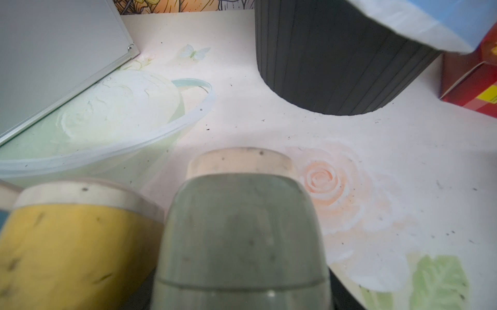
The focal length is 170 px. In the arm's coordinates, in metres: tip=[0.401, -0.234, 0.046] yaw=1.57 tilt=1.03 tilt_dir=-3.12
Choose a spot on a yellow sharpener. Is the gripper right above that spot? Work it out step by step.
Yellow sharpener: pixel (81, 233)
Where the gripper would land: (245, 253)
Offset right in the picture ≈ -0.055 m
Offset up in the picture ≈ 0.002 m
Picture right, in the arm's axes = (cos(yaw), sin(yaw)) = (cos(1.57), sin(1.57)) = (0.001, 1.000)
Picture up, in the arm's axes = (-sin(yaw), cos(yaw)) = (-1.000, 0.001)
Move = offset right * picture right + offset up * picture up = -0.055 * (0.001, 1.000) + 0.002 * (-1.000, 0.001) = (-0.002, -0.055) m
Goal = tip + move = (0.401, -0.234) + (-0.002, -0.055) = (0.399, -0.289) m
Distance to move = sqrt((-0.002)^2 + (-0.055)^2) = 0.055 m
Lined up (within 0.02 m)? 0.055 >= 0.02, so no
